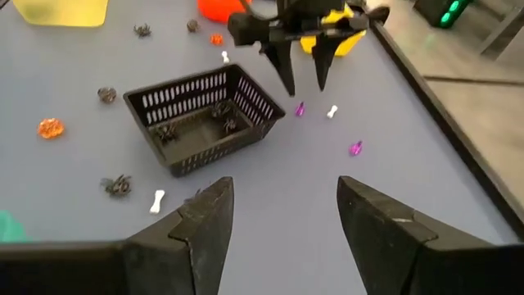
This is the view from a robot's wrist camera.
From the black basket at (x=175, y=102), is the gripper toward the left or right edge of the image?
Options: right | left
right
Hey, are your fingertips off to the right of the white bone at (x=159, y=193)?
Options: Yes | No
Yes
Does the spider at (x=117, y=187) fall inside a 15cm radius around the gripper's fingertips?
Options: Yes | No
No
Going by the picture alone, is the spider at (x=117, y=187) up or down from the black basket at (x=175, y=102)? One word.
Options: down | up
down
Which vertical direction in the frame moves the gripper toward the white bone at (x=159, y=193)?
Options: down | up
down
